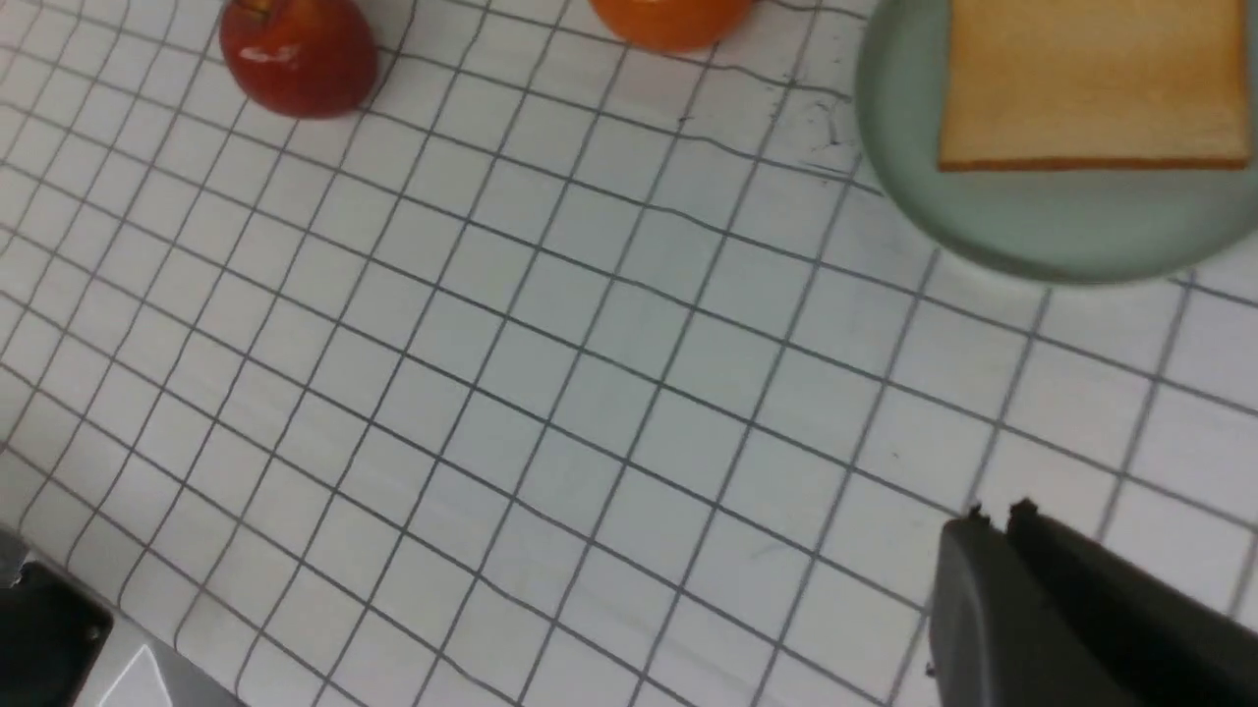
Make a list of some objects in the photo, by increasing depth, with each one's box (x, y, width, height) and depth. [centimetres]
- bread slice: [939, 0, 313, 171]; 36.5 cm
- green plate: [856, 0, 402, 284]; 37.7 cm
- red apple: [219, 0, 158, 119]; 48.6 cm

